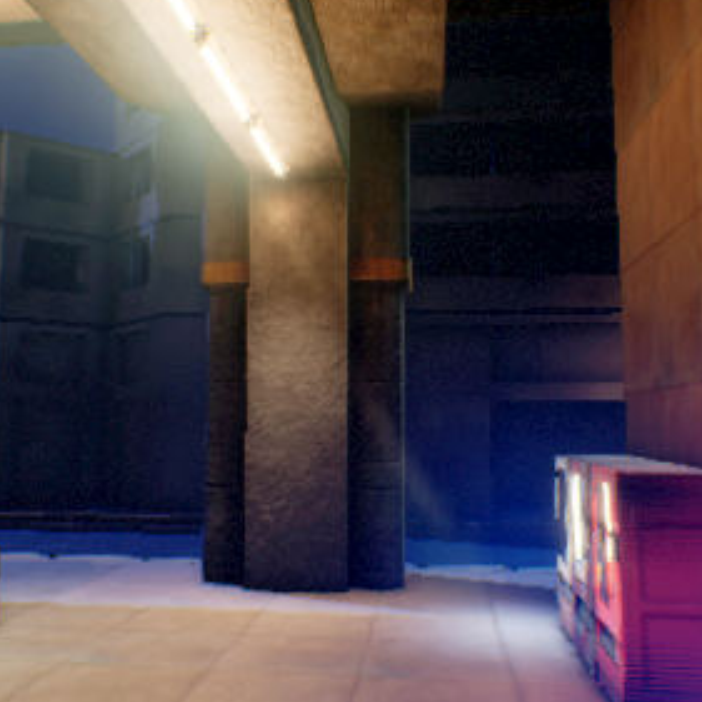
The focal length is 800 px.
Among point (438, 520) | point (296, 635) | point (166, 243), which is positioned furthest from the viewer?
point (166, 243)

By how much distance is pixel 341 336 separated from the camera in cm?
1187

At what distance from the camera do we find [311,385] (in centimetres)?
1185

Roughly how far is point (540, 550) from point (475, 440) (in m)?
5.34

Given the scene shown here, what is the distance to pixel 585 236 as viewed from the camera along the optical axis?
23.5 metres

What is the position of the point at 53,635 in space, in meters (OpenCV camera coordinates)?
(-3.39, 3.23, 9.13)

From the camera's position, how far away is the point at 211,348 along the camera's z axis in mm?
12528

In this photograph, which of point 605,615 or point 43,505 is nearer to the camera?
point 605,615

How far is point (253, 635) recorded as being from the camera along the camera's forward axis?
363 inches

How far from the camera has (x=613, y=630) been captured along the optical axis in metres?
7.04

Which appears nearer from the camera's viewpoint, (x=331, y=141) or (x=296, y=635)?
(x=296, y=635)

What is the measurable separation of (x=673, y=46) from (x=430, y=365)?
15880 millimetres

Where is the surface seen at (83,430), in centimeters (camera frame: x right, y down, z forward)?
(-876, 257, 2599)

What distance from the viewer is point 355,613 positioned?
34.0ft

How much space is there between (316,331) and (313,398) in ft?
3.29

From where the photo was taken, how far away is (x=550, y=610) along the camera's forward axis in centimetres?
1062

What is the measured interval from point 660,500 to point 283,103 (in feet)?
19.7

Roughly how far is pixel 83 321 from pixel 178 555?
11936 mm

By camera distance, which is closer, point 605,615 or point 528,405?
point 605,615

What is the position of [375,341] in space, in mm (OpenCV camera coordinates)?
(366, -171, 12205)

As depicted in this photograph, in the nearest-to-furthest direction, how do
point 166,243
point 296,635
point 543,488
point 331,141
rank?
point 296,635, point 331,141, point 166,243, point 543,488

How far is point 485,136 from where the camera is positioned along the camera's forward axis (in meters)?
24.1

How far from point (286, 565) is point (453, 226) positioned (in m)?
14.1
